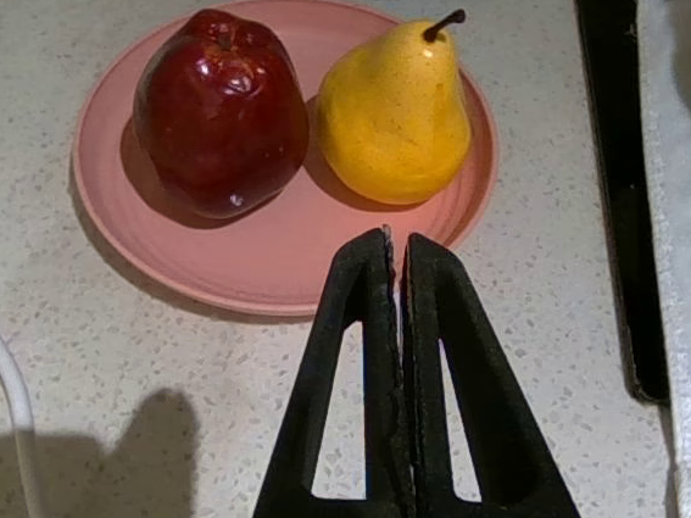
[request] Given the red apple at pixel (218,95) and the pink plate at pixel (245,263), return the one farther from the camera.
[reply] The pink plate
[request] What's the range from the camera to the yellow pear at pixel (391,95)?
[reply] 330 mm
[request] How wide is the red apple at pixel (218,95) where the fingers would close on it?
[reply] 69 mm
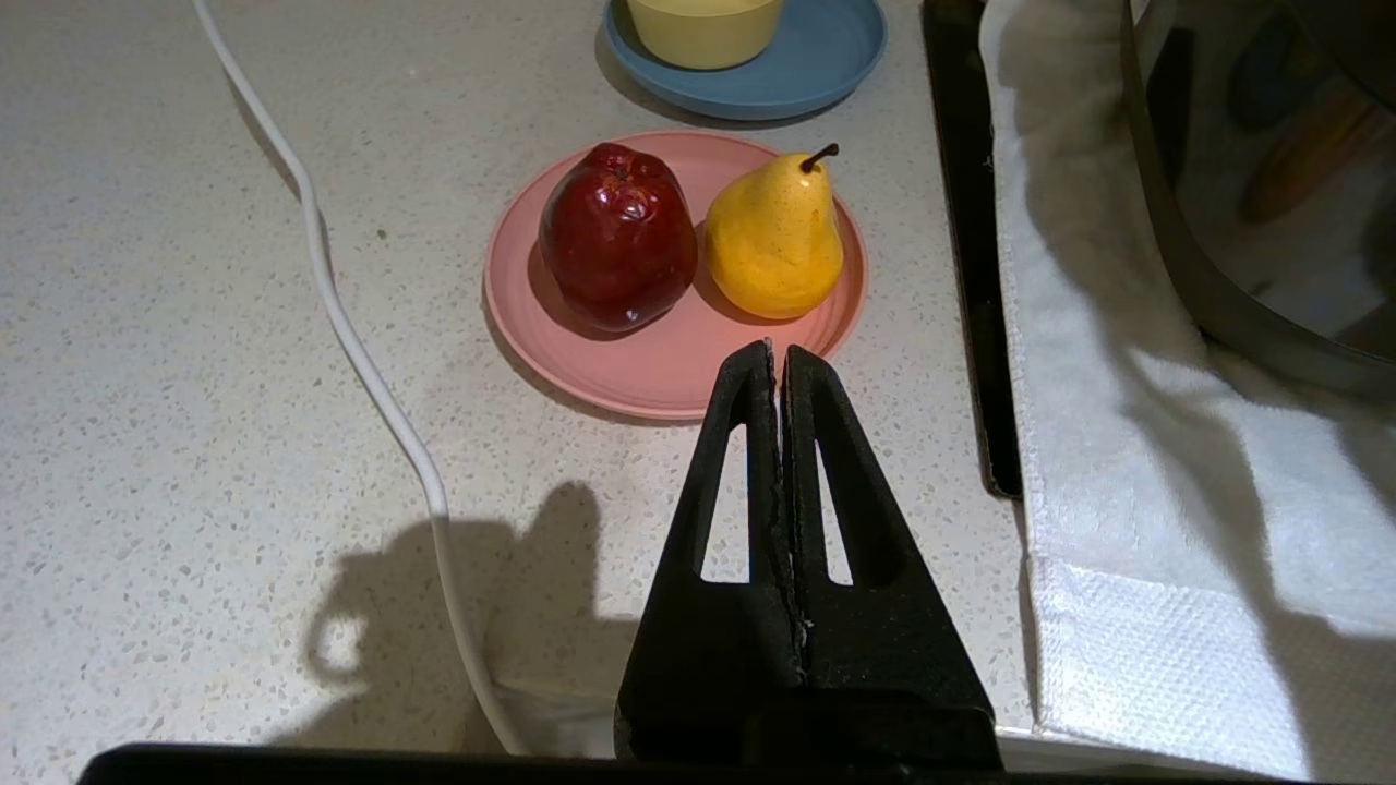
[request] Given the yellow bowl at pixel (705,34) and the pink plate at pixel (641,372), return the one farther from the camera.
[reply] The yellow bowl
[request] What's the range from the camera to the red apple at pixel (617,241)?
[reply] 312 mm
